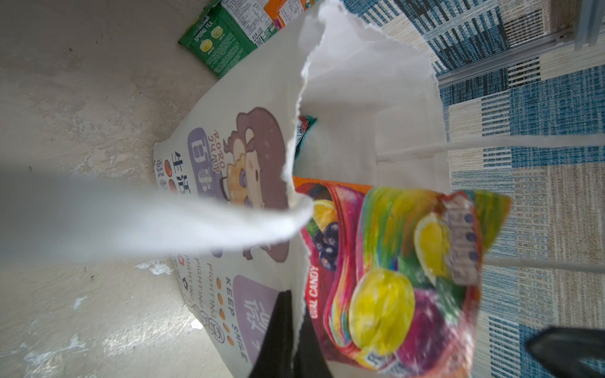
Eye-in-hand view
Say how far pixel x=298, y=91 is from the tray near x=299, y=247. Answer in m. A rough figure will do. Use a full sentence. No tray in view, so I can't say.
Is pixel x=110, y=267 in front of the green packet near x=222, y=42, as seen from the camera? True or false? true
